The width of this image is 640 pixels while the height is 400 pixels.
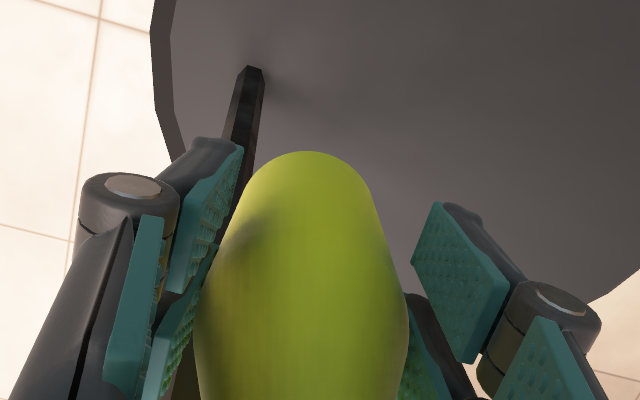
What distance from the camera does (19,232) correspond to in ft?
2.371

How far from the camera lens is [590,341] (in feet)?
0.287

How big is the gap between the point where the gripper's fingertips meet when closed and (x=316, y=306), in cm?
2.8

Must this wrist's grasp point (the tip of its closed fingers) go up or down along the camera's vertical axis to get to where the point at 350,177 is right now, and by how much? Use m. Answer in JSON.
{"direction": "up", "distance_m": 0.029}

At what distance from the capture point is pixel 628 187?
37.5 cm

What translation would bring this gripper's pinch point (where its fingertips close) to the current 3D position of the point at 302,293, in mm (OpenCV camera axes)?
(-3, -2, -25)

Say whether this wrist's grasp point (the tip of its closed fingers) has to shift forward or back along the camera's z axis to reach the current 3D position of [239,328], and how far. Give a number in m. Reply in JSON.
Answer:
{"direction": "back", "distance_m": 0.028}

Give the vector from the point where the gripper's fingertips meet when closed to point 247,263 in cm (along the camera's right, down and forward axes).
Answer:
(-1.6, -0.6, -1.5)

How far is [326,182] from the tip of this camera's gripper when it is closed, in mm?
41

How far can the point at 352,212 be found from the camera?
0.141m

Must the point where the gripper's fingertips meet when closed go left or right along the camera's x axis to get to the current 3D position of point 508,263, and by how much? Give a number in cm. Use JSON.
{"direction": "right", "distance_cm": 4.1}

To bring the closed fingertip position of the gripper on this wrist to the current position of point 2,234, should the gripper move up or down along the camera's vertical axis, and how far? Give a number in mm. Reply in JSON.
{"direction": "down", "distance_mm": 30}

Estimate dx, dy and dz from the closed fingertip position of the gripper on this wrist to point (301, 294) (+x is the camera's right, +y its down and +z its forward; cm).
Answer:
(-0.3, -0.1, -2.6)

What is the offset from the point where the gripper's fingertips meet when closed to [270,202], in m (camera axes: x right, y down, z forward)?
(-0.013, -0.020, 0.015)

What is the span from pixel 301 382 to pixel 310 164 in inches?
3.96

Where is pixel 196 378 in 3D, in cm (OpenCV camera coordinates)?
(-3.7, 5.3, 14.6)

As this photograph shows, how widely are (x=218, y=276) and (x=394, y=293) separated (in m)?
0.042

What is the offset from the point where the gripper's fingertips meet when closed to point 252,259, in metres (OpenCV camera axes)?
(-0.014, -0.007, -0.014)

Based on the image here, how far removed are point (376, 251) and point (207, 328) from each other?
45 mm

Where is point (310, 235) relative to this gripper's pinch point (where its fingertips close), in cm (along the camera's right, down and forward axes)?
(-0.1, -1.2, -1.0)
